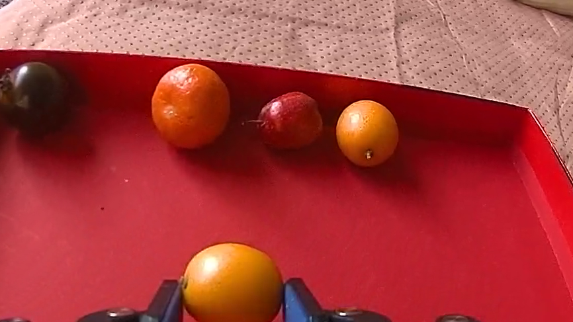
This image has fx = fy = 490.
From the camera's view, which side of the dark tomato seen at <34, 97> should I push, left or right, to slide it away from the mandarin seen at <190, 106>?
right
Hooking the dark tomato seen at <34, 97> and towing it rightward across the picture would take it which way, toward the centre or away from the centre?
toward the centre
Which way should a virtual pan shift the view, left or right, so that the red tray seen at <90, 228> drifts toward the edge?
right
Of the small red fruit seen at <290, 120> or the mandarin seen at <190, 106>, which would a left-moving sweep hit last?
the mandarin
